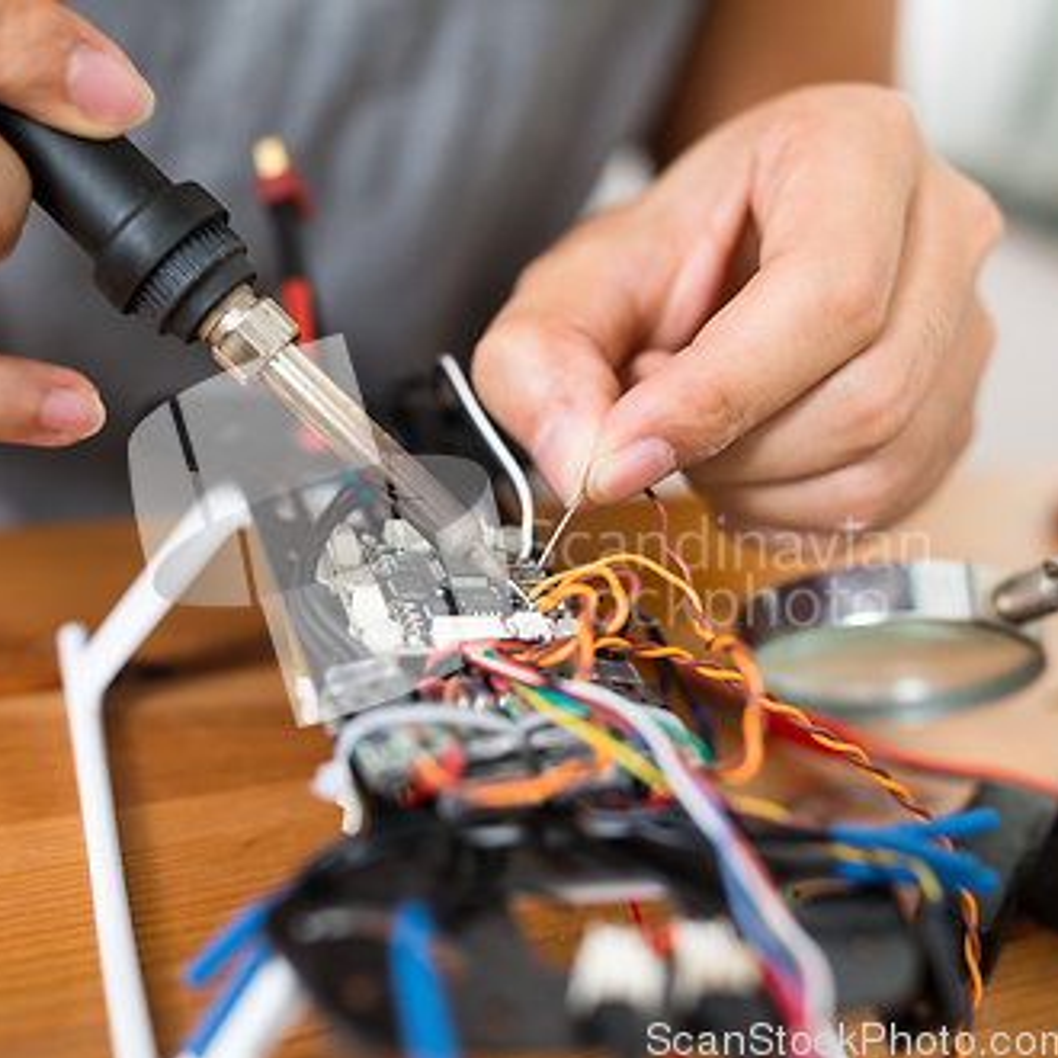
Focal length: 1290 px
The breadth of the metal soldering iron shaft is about 1.0 centimetres.
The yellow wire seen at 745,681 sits 22.8 centimetres from the camera.
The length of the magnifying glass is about 7.5 centimetres.
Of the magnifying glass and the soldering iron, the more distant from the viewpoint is the magnifying glass.
